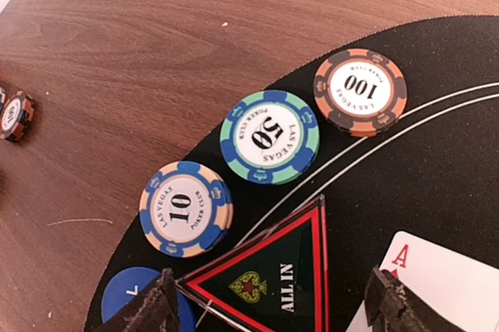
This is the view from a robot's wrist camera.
Could you tell me how far to the left or right the card at (468, 290) is from the fingers? Round it. From here, 8 centimeters right.
